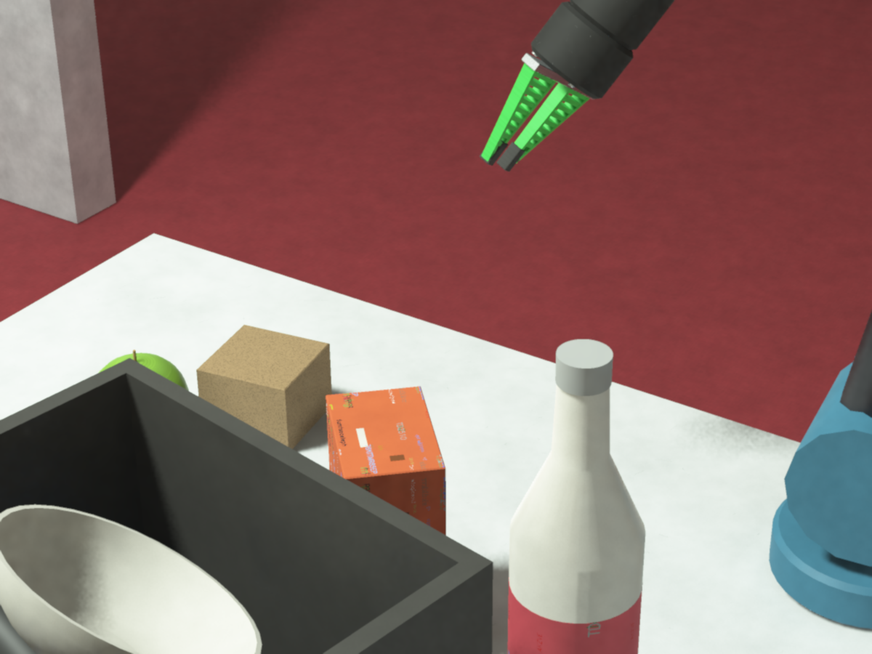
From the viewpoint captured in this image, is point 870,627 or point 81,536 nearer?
point 81,536

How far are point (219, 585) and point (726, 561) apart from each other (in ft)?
1.40

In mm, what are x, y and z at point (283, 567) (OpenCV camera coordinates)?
(-89, 140, 1032)

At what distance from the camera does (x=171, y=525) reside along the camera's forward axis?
110.8 centimetres

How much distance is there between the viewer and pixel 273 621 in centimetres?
106.4

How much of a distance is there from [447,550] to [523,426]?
50.4cm

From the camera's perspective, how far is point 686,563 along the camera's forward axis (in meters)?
1.26

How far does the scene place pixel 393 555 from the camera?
0.95 meters

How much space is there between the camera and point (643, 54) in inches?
155.38

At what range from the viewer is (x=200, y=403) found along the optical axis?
1.04 metres

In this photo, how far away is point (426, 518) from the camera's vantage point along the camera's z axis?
3.648 ft

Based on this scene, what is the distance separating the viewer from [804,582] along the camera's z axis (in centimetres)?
120.7

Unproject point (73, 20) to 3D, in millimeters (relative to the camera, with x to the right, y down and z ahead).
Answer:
(-632, -534, 3083)

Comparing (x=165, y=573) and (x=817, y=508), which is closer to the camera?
(x=165, y=573)

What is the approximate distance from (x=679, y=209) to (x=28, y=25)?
1.22 meters

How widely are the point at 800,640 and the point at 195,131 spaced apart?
8.497ft

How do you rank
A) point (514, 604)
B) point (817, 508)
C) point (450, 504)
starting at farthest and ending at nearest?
point (450, 504) → point (817, 508) → point (514, 604)
